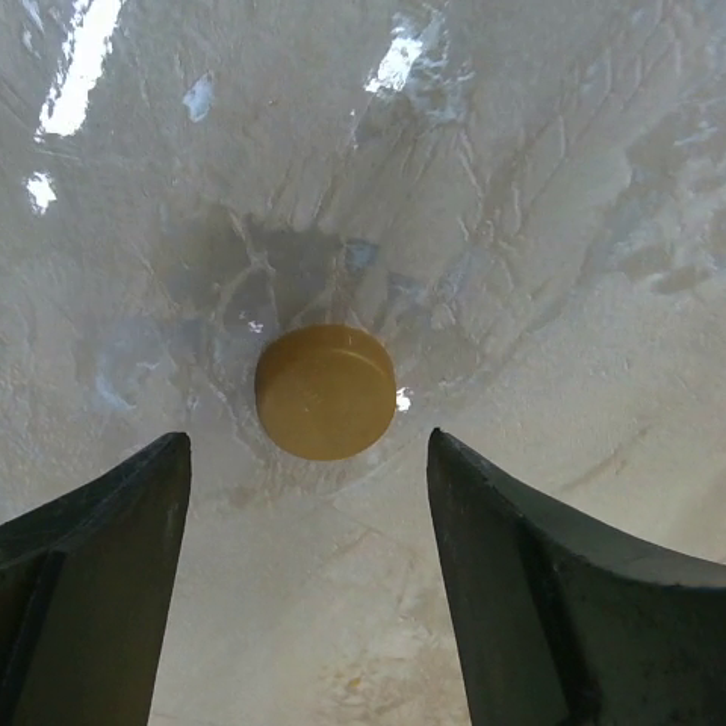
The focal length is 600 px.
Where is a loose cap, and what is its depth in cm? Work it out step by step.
Location: (324, 394)
Endpoints: (256, 392), (395, 392)
Apparent size = 395 - 256 = 139 px
Real size ≈ 3.9 cm
Depth = focal length · real size / apparent size = 600 · 3.9 / 139 = 16.8 cm
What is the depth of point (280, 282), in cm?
15.8
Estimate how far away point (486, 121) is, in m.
0.140
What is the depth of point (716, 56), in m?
0.136
